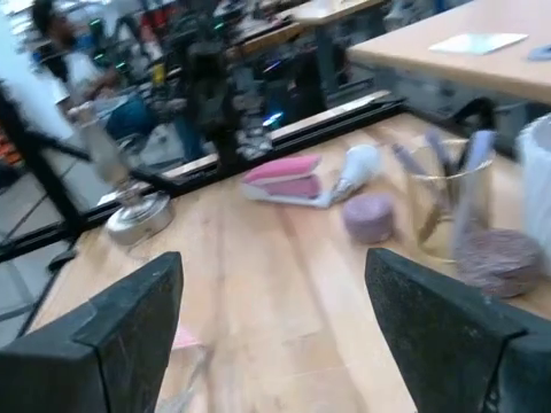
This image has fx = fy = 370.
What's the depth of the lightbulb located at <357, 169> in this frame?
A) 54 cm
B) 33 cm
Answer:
A
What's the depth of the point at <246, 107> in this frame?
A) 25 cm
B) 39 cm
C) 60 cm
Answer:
C
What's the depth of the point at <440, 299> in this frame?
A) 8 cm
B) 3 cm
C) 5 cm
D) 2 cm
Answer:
A
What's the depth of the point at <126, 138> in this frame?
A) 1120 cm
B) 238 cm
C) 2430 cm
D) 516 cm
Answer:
B
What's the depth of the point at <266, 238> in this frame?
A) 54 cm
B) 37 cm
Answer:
A
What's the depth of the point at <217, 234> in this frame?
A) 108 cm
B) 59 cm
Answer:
B
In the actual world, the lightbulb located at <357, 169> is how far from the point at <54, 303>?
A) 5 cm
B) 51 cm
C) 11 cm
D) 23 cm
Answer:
B
